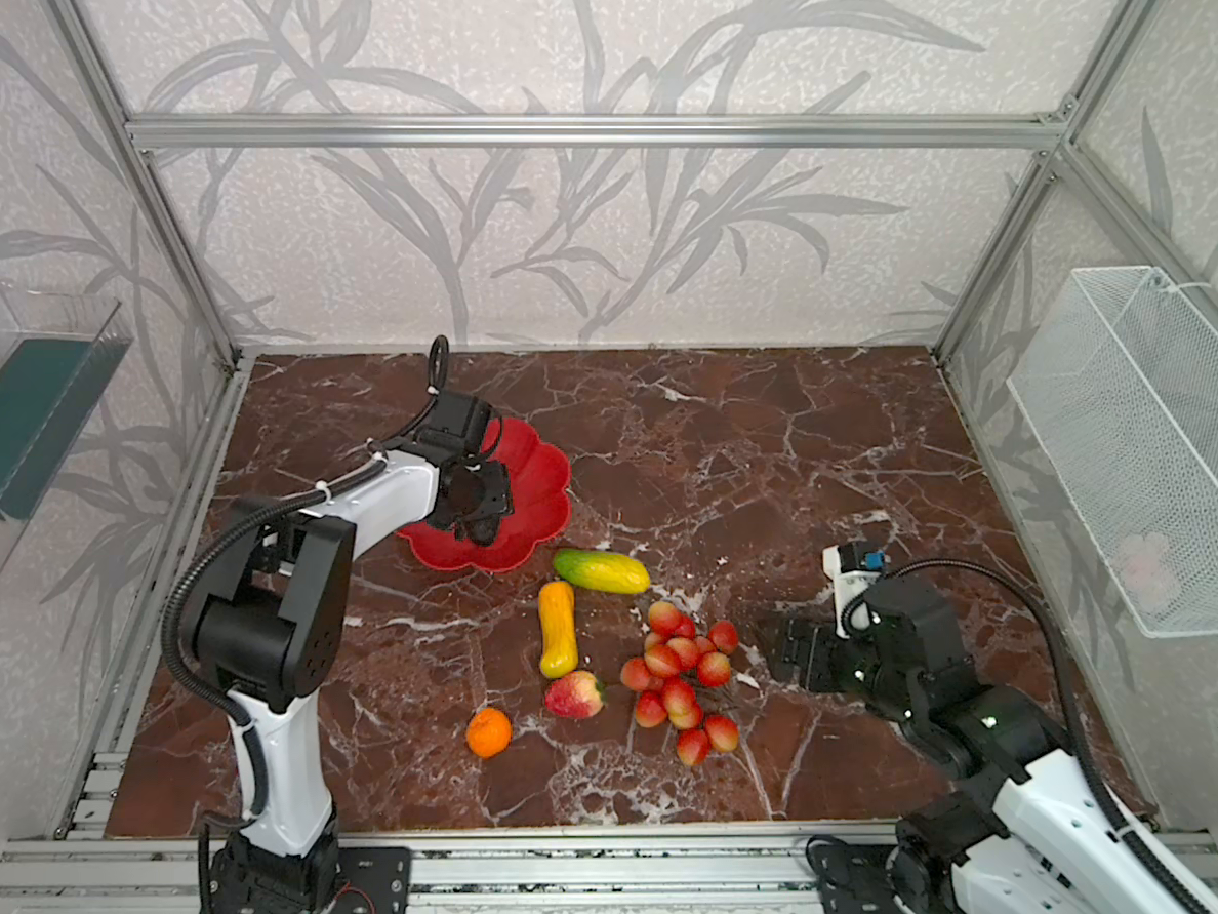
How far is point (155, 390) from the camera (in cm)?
107.7
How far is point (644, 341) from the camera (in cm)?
127.9
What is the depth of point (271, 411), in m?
1.166
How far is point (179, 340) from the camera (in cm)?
114.9
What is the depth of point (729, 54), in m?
0.918
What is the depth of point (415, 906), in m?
0.748
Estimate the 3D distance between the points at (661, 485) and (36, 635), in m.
0.780
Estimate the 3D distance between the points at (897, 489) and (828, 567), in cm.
38.1
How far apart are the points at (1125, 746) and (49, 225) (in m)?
1.389
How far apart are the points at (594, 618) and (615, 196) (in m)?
0.579
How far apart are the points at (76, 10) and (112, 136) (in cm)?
14.4
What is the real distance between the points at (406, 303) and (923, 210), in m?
0.789
